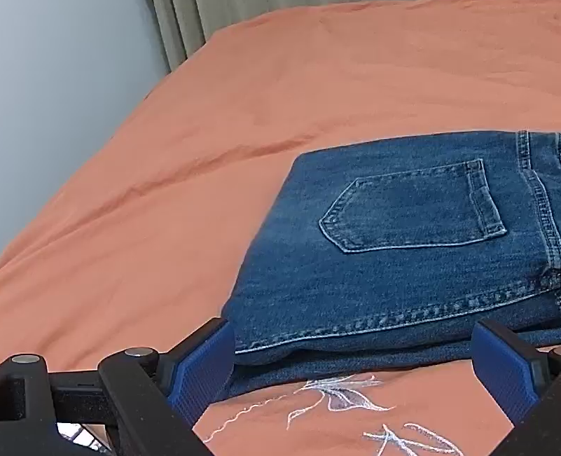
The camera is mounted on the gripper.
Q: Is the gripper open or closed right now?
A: It is open.
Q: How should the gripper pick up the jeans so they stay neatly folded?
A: Grip all the folded layers together and lift slowly, keeping the stack level.
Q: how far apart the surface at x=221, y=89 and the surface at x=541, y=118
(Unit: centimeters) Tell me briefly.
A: I'd say 45.2 cm.
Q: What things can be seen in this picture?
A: A folded pair of blue jeans, an orange bedspread with some white line designs, a pale wall, a curtain, and the gripper's black and blue fingers.
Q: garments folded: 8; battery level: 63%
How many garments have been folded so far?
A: So far, 8 garments have been folded.
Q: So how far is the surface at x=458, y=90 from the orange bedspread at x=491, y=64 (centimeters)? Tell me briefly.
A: About 11.0 cm apart.
